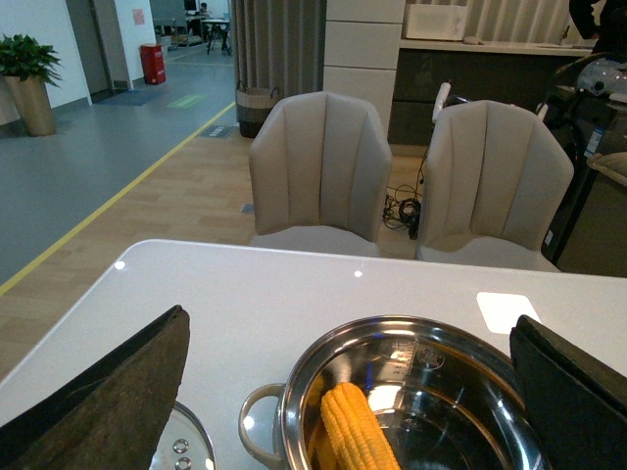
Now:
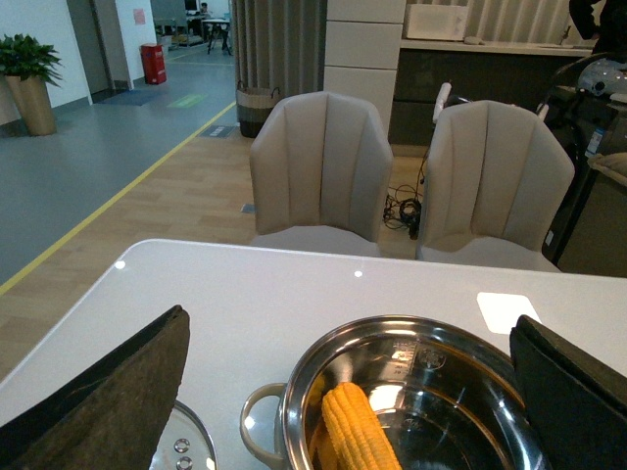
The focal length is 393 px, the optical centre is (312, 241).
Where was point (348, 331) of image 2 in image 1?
[347, 331]
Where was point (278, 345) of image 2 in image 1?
[277, 345]
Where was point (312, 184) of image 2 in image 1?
[311, 184]
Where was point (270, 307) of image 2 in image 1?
[270, 308]
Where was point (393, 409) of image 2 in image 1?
[392, 409]
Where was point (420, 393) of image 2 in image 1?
[419, 393]
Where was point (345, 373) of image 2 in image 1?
[344, 373]
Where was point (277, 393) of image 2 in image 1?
[276, 393]
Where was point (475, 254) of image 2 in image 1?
[475, 253]
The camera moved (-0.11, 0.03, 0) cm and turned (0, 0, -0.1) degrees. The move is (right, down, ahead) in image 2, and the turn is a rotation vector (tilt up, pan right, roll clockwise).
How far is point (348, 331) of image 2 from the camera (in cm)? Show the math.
Match in image 1: (347, 331)
Lens distortion: small
Without the rotation = (347, 331) rotated by (0, 0, 0.1) degrees = (347, 331)
Shift in x = 347 - 348 = -1 px, too small to triangulate
Depth ~ 40.3 cm
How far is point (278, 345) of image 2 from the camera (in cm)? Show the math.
Match in image 1: (277, 345)
Lens distortion: small
Without the rotation = (277, 345) rotated by (0, 0, 0.1) degrees = (277, 345)
Shift in x = 277 - 278 = -1 px, too small to triangulate
Depth ~ 57.4 cm
